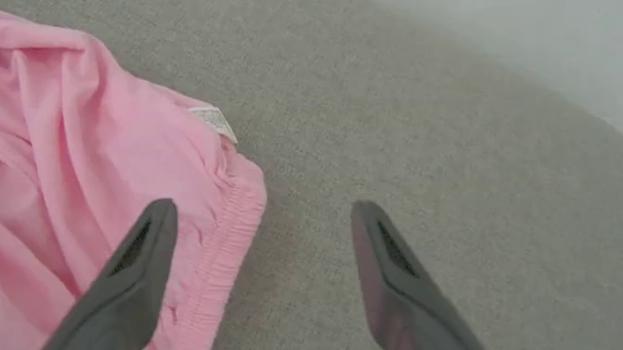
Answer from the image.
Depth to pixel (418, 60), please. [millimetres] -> about 378 millimetres
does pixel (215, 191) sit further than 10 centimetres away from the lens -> yes
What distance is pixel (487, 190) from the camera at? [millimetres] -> about 340 millimetres
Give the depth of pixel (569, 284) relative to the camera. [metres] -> about 0.331 metres
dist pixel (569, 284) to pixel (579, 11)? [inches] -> about 11.0 inches
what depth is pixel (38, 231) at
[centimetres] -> about 21.1 centimetres
